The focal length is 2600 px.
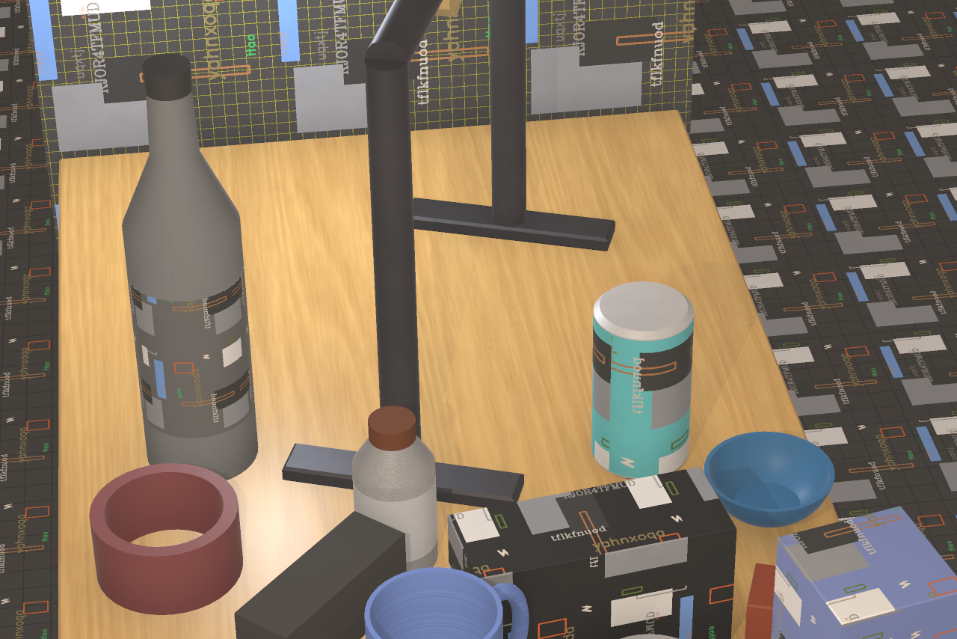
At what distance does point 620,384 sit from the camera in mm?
1706

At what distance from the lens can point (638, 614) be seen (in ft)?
5.19

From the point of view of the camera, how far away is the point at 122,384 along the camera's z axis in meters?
1.85

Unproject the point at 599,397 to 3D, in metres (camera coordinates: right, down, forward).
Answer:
(0.081, 0.052, 1.727)

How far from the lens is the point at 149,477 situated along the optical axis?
1.69 metres

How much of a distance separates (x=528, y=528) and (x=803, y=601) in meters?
0.24

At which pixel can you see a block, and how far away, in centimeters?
[327,585], 158.8 centimeters

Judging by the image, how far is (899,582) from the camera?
136.1cm

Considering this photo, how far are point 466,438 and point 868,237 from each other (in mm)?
1987

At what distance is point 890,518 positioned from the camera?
1.40m

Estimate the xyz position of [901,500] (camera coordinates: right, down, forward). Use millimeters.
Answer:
(519, 223, 3198)

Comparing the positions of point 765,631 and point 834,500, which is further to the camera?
point 834,500

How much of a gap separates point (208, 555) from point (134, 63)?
569mm

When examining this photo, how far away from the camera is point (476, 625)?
1.52 m

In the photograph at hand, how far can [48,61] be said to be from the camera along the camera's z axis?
6.747ft

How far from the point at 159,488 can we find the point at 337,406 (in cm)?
17.6

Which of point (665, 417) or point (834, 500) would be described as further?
point (834, 500)
